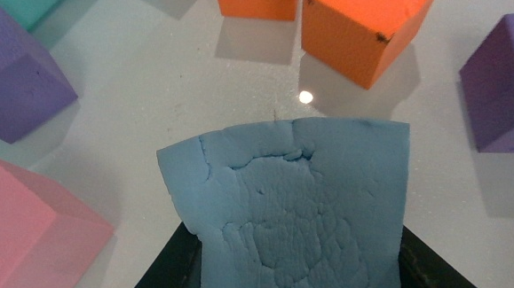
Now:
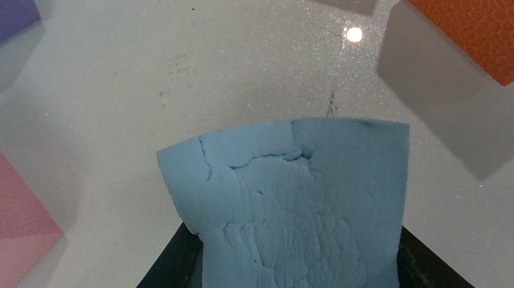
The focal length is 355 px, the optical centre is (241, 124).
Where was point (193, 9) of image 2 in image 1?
[180, 77]
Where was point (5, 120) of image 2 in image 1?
[59, 167]
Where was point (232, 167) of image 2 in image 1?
moved
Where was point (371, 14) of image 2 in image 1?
[289, 64]
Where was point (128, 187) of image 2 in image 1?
[154, 193]
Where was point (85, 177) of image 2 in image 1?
[123, 193]
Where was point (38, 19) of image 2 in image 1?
[76, 97]
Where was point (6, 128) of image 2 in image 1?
[61, 172]
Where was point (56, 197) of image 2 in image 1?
[104, 209]
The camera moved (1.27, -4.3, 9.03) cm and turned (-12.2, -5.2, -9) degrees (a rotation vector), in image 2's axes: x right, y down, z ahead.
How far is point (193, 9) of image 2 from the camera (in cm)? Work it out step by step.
Same point in image 1: (180, 77)
Lens distortion: small
Without the rotation = (180, 77) rotated by (12.2, 5.2, 9) degrees = (225, -9)
Shift in x = 225 - 193 = 32 px
Pixels from centre = 225 - 241 = -16 px
Depth = (focal length · move right - pixels from centre · move ahead) / shift = (355 · 1.27 - (-16) · 9.03) / 32 = (450.85 - (-144.48)) / 32 = 595.33 / 32 = 18.6 cm
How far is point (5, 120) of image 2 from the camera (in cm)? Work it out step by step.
Same point in image 1: (59, 167)
Lens distortion: small
Without the rotation = (59, 167) rotated by (12.2, 5.2, 9) degrees = (99, 66)
Shift in x = 99 - 5 = 94 px
Pixels from centre = 99 - 241 = -142 px
Depth = (focal length · move right - pixels from centre · move ahead) / shift = (355 · 1.27 - (-142) · 9.03) / 94 = (450.85 - (-1282.26)) / 94 = 1733.11 / 94 = 18.4 cm
